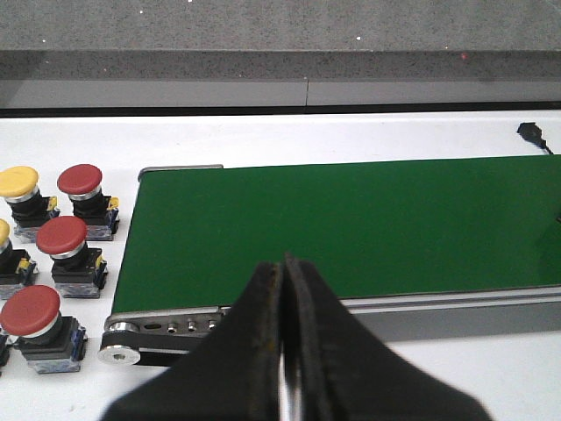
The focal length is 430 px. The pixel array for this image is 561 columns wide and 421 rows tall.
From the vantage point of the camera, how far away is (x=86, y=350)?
0.356 meters

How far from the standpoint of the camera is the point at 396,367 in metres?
0.067

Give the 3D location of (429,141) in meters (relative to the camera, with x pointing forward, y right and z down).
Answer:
(0.561, 0.193, -0.064)

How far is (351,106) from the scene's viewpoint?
60.8cm

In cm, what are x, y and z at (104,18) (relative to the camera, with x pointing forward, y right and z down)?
(58.2, -23.7, -23.1)

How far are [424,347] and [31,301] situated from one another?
0.307 metres

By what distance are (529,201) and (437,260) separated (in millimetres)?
119

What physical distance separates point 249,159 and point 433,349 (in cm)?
29.3

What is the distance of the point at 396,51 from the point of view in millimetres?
533

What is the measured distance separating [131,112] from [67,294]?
0.289 m

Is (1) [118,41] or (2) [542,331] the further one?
(1) [118,41]

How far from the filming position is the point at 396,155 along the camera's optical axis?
54.0cm

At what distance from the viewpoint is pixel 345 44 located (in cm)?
54.1

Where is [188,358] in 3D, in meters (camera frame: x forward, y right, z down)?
(0.069, -0.015, 0.027)

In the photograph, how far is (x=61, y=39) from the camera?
53.8cm

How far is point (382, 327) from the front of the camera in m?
0.349

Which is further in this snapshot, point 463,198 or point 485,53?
point 485,53

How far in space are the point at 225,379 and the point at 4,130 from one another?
0.616 meters

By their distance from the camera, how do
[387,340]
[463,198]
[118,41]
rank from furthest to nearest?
[118,41], [463,198], [387,340]

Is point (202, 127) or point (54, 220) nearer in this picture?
point (54, 220)

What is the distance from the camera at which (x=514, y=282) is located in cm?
32.9

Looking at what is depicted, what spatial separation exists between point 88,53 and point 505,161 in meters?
0.483

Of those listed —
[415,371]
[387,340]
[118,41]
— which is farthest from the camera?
[118,41]
